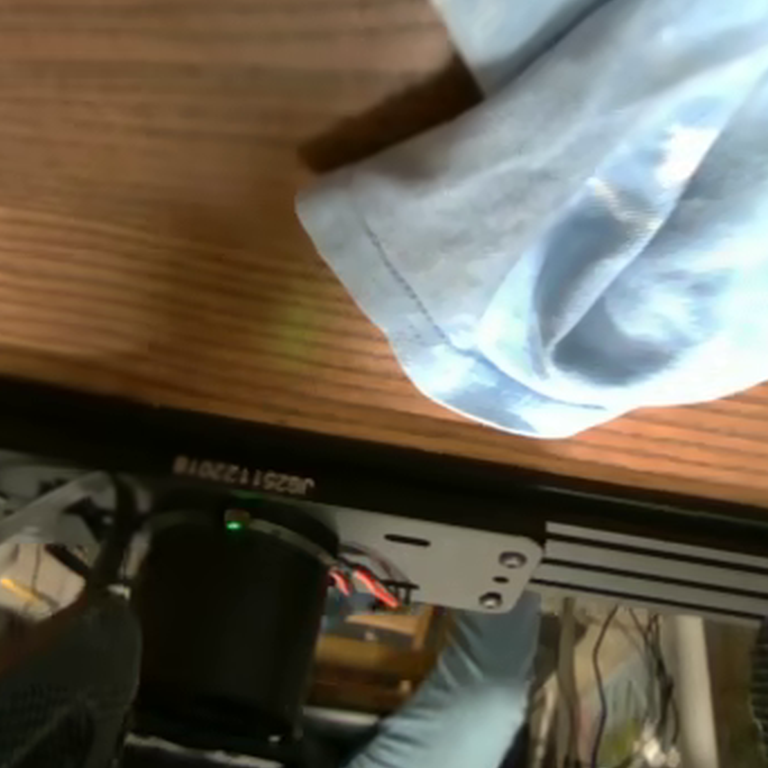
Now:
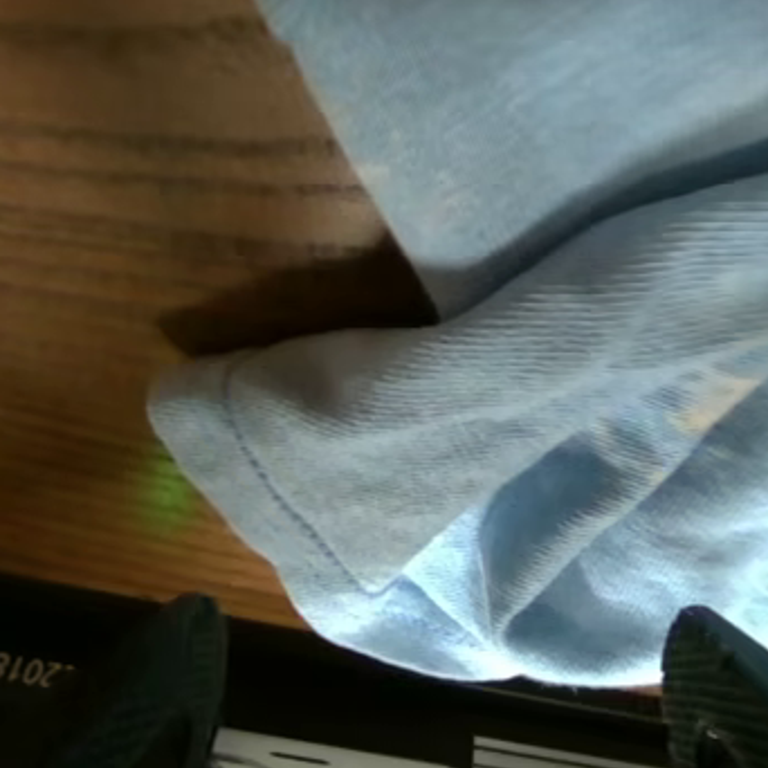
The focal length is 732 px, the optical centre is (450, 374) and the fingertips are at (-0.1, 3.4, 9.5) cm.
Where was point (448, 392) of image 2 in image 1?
[497, 146]
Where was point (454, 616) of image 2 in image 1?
[518, 379]
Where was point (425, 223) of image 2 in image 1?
[476, 29]
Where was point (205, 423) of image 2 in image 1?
[336, 209]
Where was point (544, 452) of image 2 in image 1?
[569, 203]
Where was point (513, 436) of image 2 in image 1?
[544, 181]
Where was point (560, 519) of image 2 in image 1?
[586, 264]
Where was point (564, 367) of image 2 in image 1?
[570, 114]
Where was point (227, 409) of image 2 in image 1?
[351, 193]
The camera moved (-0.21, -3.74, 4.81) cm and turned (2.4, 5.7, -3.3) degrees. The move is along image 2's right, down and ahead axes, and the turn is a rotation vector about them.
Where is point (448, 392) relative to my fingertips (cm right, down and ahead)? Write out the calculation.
In image 1: (497, 146)
Lens distortion: small
With the camera's turn undone = (497, 146) rotated by (-2.4, -5.7, 3.3) degrees = (436, 181)
Shift in y = 181 - 392 = -211 px
Pixels from centre = 181 - 374 = -193 px
Depth = (focal length · move down - pixels from centre · move ahead) / shift = (732 · (-3.74) - (-193) · 4.81) / (-211) = (-2737.68 - (-928.33)) / (-211) = -1809.35 / (-211) = 8.6 cm
Right of the camera = (x - centre x) · depth / focal length = (448 - 450) · 8.6 / 732 = 0.0 cm
Down from the camera = (y - centre y) · depth / focal length = (392 - 374) · 8.6 / 732 = 0.2 cm
From the fingertips = (right, down, depth) - fingertips = (0.0, 0.2, 8.6) - (-0.1, 3.4, 9.5) = (0.1, -3.2, -0.9) cm
Would closing now pinch that exact spot? no
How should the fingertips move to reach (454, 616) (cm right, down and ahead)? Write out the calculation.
In image 1: (518, 379)
Lens distortion: small
With the camera's turn undone = (518, 379) rotated by (-2.4, -5.7, 3.3) degrees = (444, 411)
Shift in y = 411 - 616 = -205 px
Pixels from centre = 411 - 374 = 37 px
Depth = (focal length · move down - pixels from centre · move ahead) / shift = (732 · (-3.74) - 37 · 4.81) / (-205) = (-2737.68 - 177.97) / (-205) = -2915.65 / (-205) = 14.2 cm
Right of the camera = (x - centre x) · depth / focal length = (454 - 450) · 14.2 / 732 = 0.1 cm
Down from the camera = (y - centre y) · depth / focal length = (616 - 374) · 14.2 / 732 = 4.7 cm
From the fingertips = (right, down, depth) - fingertips = (0.1, 4.7, 14.2) - (-0.1, 3.4, 9.5) = (0.2, 1.3, 4.7) cm
Would closing now pinch that exact spot? no
